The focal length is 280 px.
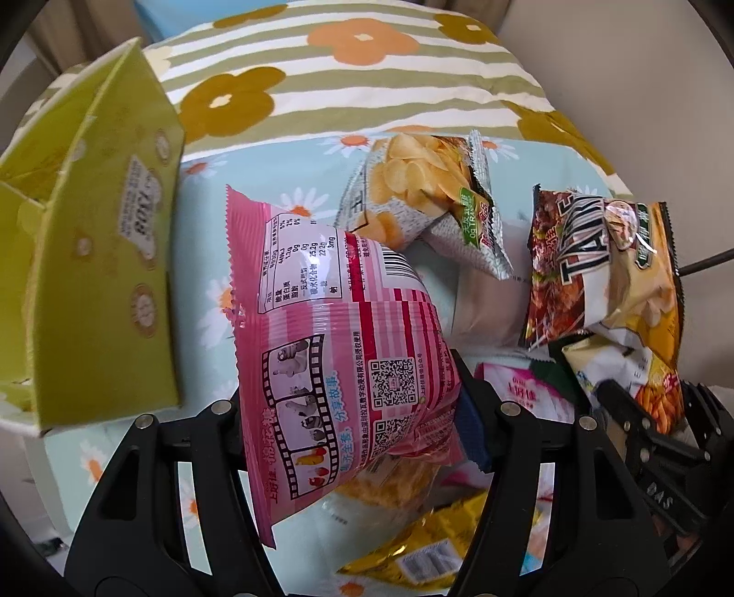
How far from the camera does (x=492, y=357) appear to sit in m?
0.178

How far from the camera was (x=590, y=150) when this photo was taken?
1.459ft

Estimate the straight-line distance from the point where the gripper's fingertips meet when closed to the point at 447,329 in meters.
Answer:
0.074

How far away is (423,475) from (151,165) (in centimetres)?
27.8

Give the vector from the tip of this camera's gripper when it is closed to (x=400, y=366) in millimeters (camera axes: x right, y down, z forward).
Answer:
(10, -9, -47)

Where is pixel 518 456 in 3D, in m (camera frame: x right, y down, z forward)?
(0.039, 0.045, 0.055)

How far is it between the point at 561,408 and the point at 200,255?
0.286 meters

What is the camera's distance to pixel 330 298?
84 mm

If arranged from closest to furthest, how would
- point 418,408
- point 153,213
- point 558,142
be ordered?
point 418,408, point 153,213, point 558,142

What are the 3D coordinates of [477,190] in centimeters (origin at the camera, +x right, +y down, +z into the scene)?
(5.4, -4.6, 12.9)

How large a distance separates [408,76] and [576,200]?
59.3cm

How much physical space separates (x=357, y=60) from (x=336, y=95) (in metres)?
0.168

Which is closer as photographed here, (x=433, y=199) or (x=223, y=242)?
(x=433, y=199)

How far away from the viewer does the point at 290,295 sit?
83mm

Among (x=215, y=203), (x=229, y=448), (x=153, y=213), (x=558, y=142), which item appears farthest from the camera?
(x=558, y=142)

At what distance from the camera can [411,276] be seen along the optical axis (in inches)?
4.04

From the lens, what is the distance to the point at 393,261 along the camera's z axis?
0.335ft

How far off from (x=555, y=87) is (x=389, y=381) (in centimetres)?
107.9

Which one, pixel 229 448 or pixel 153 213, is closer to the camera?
pixel 229 448

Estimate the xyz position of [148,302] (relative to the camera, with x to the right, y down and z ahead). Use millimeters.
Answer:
(-142, 13, 141)

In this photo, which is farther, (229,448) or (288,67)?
(288,67)

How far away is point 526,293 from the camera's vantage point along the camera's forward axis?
6.31 inches

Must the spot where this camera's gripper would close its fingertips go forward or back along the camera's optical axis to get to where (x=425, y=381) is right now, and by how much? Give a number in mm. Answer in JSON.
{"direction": "back", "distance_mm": 44}

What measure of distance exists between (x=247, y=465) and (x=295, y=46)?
33.31 inches

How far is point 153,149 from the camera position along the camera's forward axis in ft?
0.496

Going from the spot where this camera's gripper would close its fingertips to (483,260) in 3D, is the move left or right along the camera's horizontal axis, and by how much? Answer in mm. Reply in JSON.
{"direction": "right", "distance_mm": 51}

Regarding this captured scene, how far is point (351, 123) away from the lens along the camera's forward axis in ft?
1.532
